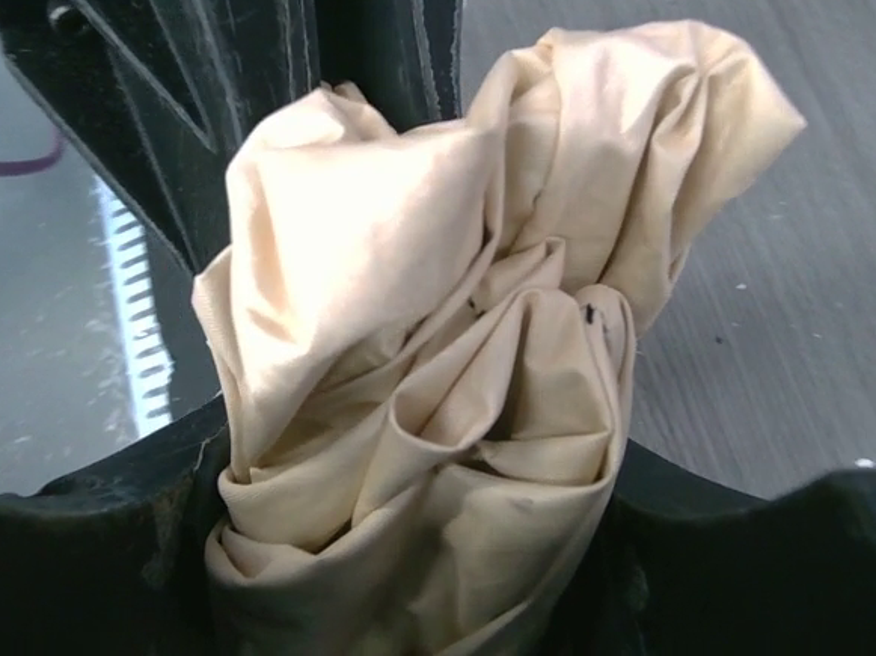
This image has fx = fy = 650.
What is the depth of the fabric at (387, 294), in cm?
7.1
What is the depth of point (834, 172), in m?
0.265
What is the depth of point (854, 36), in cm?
27.0
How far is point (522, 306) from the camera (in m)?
0.071
